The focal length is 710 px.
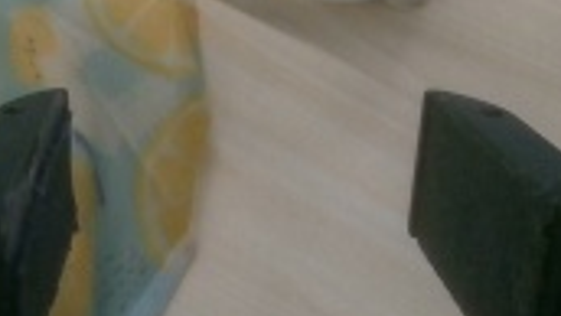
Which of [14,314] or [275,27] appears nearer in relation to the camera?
[14,314]

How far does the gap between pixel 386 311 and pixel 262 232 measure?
1.48 inches

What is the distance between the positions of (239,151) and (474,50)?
0.081m

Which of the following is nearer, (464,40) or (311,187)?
(311,187)

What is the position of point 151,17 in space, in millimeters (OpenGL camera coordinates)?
(-34, 37, -183)

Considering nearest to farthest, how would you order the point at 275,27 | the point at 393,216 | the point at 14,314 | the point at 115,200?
the point at 14,314
the point at 115,200
the point at 393,216
the point at 275,27

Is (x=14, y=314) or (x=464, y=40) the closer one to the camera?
(x=14, y=314)

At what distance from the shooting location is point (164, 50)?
183 millimetres

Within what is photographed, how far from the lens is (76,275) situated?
0.525 ft

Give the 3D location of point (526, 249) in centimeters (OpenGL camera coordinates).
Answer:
(2.5, -0.9, -8.0)

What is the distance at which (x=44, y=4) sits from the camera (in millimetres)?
179

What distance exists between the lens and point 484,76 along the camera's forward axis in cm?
22.5

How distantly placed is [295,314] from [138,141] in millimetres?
61

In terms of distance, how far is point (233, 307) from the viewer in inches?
7.51

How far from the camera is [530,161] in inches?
3.31

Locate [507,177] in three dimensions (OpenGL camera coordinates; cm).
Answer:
(2.5, -0.2, -8.4)

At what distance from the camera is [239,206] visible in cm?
20.2

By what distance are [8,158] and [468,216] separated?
0.056 metres

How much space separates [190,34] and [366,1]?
0.229 feet

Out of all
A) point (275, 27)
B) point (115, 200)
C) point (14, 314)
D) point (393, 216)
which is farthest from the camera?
point (275, 27)

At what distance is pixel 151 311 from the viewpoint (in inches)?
7.27

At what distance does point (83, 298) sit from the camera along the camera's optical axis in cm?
16.1

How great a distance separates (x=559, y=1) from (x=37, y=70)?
166 millimetres
